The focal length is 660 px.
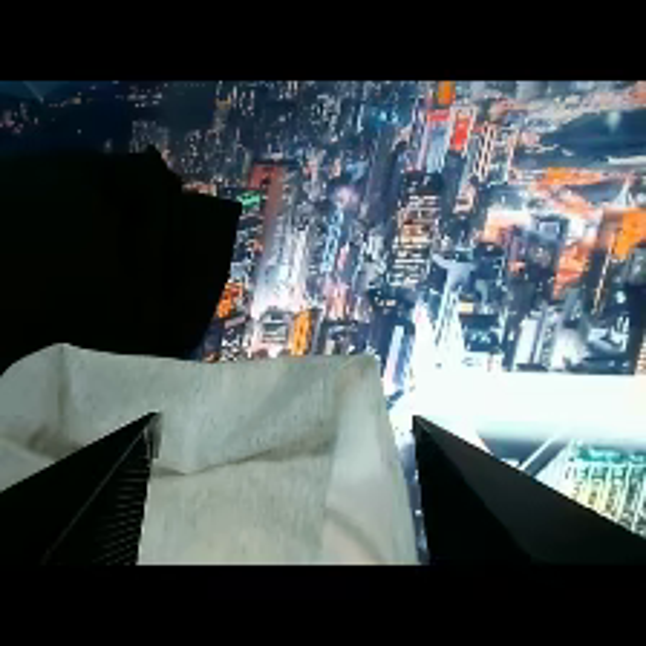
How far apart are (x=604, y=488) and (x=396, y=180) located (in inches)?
14.76

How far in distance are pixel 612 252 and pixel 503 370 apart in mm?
158

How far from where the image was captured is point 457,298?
0.663m

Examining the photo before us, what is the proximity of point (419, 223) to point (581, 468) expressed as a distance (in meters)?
0.290

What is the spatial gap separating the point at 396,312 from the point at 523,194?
18.2 centimetres

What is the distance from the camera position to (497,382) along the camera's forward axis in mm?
632

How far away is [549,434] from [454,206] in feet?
0.834

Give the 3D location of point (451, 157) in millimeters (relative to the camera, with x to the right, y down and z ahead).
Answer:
(185, -219, 718)

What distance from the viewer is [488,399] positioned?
2.063 ft

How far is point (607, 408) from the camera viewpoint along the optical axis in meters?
0.610

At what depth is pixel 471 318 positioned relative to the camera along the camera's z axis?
653 millimetres

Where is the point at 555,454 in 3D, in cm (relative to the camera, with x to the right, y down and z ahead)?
(25.2, 8.8, 60.9)

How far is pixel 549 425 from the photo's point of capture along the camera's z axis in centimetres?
61.5

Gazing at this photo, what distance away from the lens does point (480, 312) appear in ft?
2.144

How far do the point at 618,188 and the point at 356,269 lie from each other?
0.269m

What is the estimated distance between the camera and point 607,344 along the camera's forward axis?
0.623m

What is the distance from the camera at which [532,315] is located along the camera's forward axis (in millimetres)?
643

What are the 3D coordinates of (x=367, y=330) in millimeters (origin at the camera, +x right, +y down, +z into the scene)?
(88, -29, 670)
